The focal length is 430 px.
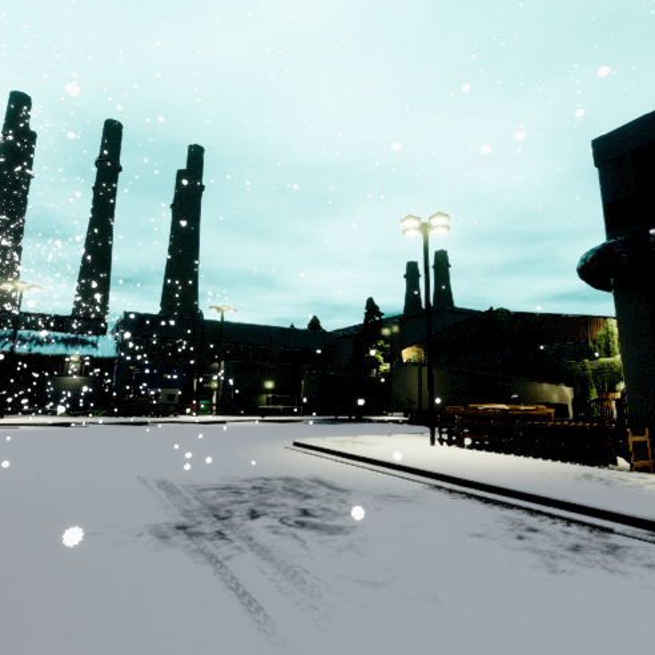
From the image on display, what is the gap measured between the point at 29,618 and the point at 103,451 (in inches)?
533

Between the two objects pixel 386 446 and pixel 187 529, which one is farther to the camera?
pixel 386 446

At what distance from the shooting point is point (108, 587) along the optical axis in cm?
501

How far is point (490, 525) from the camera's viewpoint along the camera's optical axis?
7849 mm

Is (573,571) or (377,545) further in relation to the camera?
(377,545)

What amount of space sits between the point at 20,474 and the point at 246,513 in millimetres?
7693

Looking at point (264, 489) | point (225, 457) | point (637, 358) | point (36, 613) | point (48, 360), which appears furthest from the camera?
point (48, 360)

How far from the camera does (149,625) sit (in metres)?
4.24

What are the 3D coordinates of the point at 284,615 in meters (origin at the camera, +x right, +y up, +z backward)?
(-0.45, -2.95, -4.48)

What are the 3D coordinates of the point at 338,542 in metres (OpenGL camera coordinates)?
(0.17, -3.34, -6.74)

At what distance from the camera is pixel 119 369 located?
4134 cm

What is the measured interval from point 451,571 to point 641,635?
2.03 metres

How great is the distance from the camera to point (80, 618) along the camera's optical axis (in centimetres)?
433

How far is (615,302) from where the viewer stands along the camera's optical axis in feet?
45.6

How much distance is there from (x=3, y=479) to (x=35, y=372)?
1567 inches

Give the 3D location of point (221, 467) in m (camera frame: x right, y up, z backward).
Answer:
(-3.30, -4.37, -13.35)

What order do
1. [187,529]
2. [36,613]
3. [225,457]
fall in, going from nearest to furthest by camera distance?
1. [36,613]
2. [187,529]
3. [225,457]

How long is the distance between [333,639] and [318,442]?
14.7 m

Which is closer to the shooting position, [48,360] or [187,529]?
[187,529]

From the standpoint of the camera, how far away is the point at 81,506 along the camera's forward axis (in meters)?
8.54

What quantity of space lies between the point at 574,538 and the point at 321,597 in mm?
4691

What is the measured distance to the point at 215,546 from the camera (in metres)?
6.46

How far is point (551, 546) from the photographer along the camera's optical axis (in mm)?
6776
